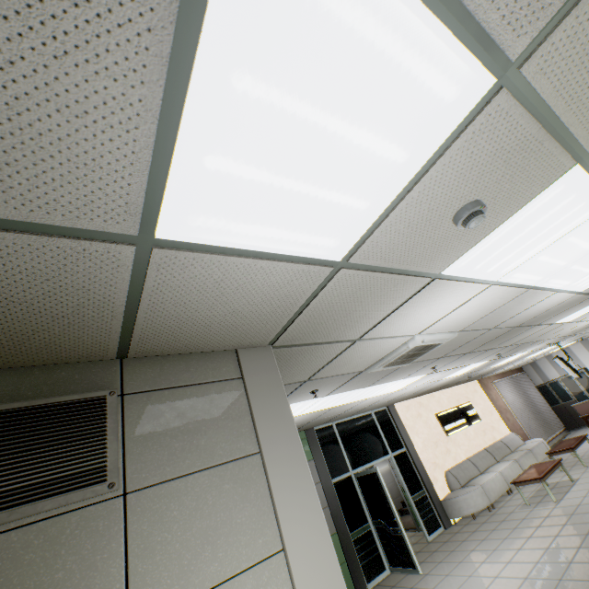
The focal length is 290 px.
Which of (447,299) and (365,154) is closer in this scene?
(365,154)

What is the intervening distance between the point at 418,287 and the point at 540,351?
12524 mm

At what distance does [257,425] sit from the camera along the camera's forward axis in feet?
6.20

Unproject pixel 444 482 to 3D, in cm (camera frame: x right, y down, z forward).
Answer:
(442, 556, 870)

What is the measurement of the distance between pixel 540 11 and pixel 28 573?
8.62 feet

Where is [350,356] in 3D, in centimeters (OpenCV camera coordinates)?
(62, 70, 330)

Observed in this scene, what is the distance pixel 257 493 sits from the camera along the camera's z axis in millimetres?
1686

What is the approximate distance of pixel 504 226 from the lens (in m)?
1.94

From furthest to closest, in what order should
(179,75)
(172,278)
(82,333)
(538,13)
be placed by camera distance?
1. (82,333)
2. (172,278)
3. (538,13)
4. (179,75)

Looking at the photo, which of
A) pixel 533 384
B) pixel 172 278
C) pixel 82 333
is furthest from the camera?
pixel 533 384

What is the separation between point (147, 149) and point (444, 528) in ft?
34.8

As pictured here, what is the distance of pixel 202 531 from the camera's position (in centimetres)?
147

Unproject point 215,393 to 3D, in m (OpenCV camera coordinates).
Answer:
(-0.51, 0.64, 1.92)

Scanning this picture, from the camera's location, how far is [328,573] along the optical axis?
1.59 metres

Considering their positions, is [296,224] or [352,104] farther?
[296,224]

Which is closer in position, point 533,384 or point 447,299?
point 447,299

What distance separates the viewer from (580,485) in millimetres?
7238

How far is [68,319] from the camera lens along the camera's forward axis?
1317 mm

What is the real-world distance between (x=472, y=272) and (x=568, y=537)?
6.28 metres

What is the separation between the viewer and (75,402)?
1.51 m

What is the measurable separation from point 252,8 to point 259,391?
1.91 metres

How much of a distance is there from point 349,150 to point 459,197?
788 mm

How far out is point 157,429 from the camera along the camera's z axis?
1.64 meters
